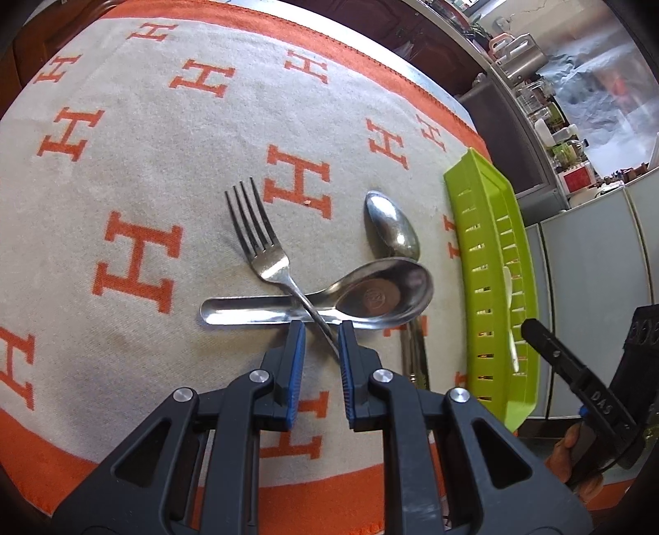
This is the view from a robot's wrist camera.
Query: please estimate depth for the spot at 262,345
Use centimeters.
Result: around 12.3 centimeters
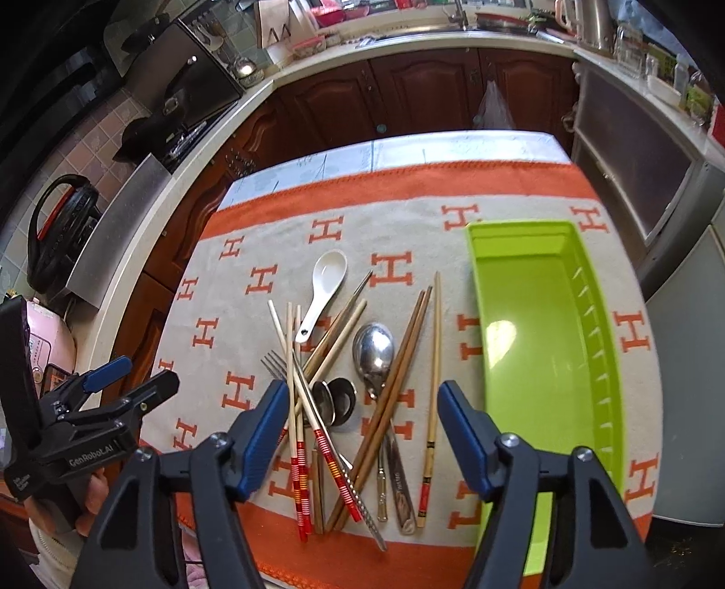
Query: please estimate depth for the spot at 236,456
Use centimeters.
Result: around 7.2 centimeters
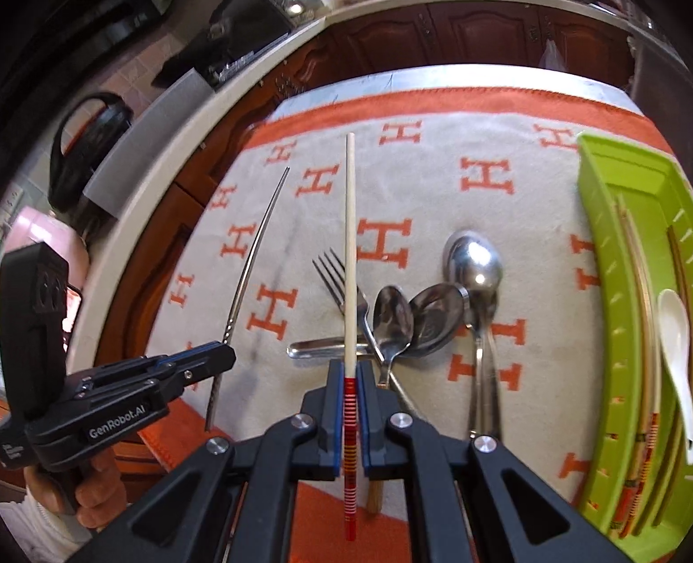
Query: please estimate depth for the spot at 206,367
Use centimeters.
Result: around 15.0 centimeters
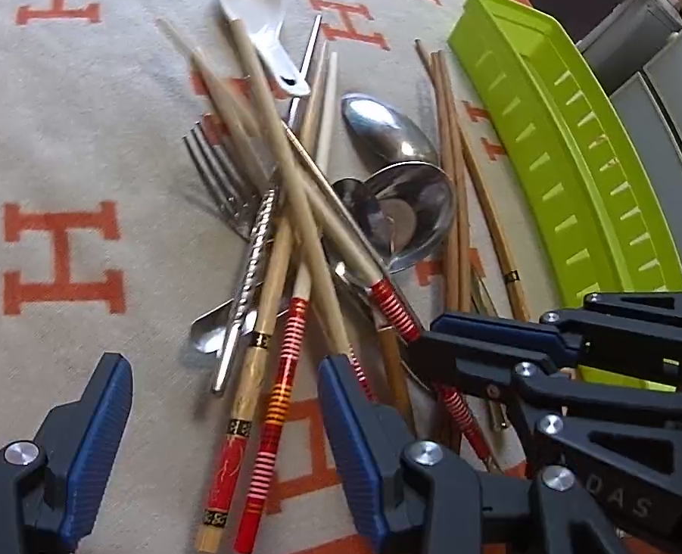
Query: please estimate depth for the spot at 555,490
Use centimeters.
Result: around 7.8 centimeters
